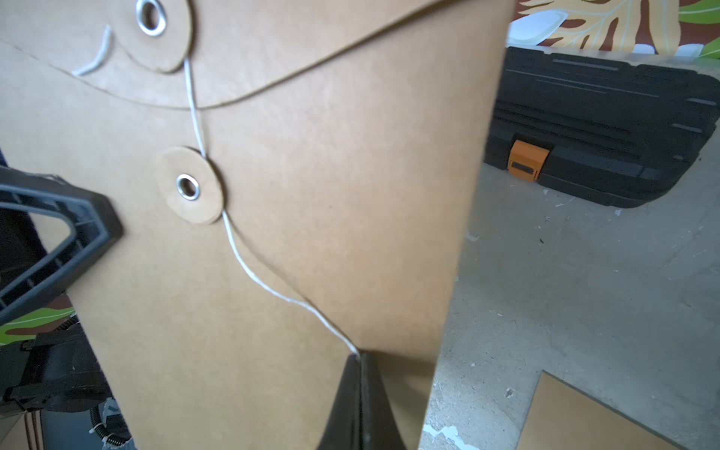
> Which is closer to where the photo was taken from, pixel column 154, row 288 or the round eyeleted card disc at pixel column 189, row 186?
The round eyeleted card disc at pixel column 189, row 186
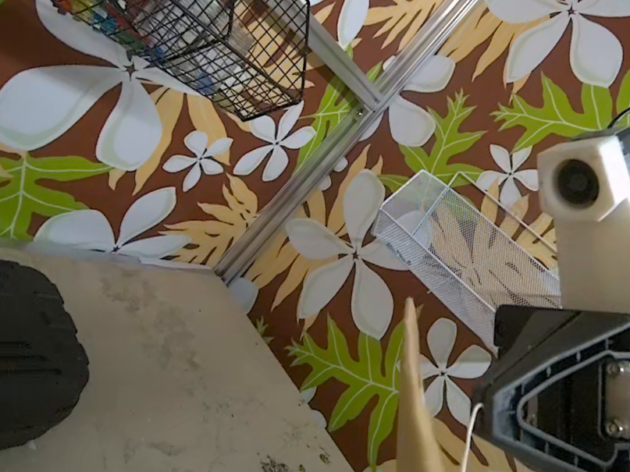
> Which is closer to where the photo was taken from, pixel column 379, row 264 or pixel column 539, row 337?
Pixel column 539, row 337
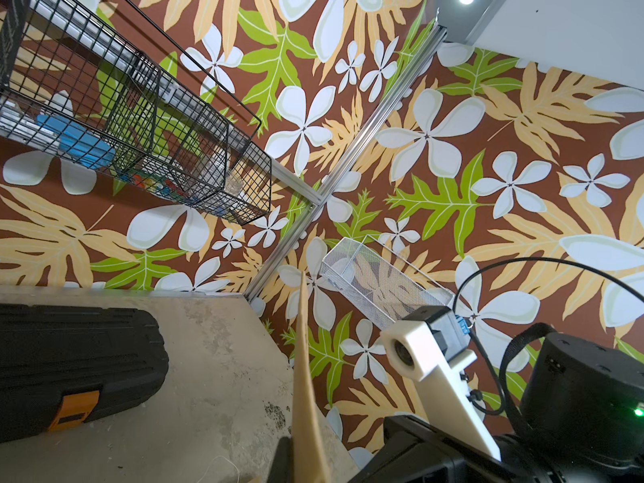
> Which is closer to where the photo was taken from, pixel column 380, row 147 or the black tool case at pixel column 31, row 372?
The black tool case at pixel column 31, row 372
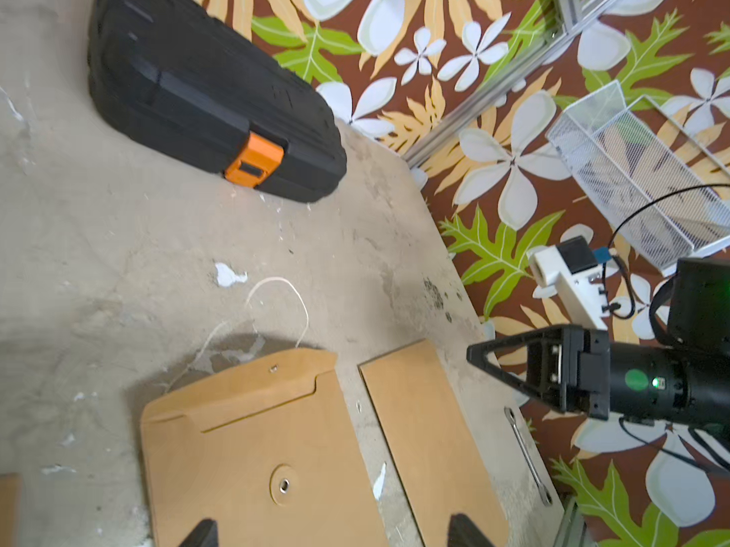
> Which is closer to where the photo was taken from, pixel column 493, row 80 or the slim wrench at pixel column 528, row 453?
The slim wrench at pixel column 528, row 453
